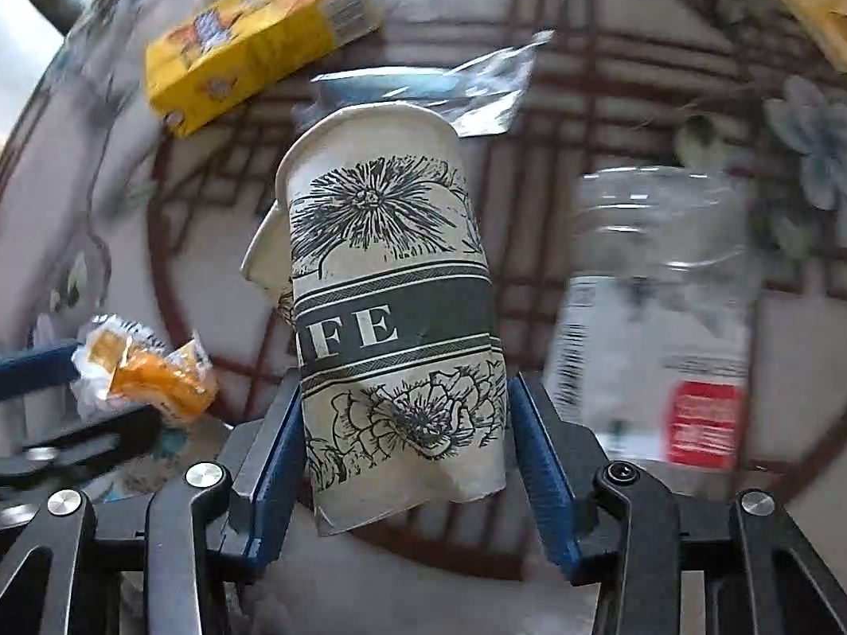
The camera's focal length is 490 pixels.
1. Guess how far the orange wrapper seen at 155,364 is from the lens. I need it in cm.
approximately 15.5 centimeters
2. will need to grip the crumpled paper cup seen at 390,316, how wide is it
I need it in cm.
approximately 4.6 centimeters
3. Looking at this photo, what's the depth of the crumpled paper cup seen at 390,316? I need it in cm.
approximately 10.3 centimeters
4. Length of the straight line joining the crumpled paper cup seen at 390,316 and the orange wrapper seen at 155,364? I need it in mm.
approximately 104 millimeters
